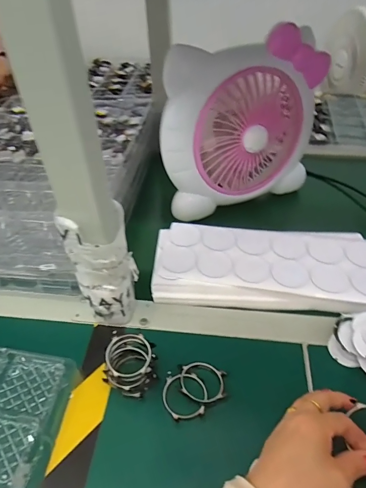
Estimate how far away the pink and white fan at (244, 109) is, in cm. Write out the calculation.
Opposite edges: (277, 23), (277, 195)
Actual span ≈ 26.2 cm
Apparent span = 195 − 23 = 172 px
Focal length ≈ 350 px
Depth = focal length × actual span ÷ apparent span = 350 × 26.2 ÷ 172 = 53.3 cm
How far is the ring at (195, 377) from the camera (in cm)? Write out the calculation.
Opposite edges: (180, 382), (224, 383)
Actual span ≈ 4.6 cm
Apparent span = √((224 − 180)² + (383 − 382)²) = 44 px
Depth = focal length × actual span ÷ apparent span = 350 × 4.6 ÷ 44 = 36.6 cm
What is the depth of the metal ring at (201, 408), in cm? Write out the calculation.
Opposite edges: (167, 377), (197, 416)
Actual span ≈ 5.1 cm
Apparent span = √((197 − 167)² + (416 − 377)²) = 49 px
Depth = focal length × actual span ÷ apparent span = 350 × 5.1 ÷ 49 = 36.4 cm
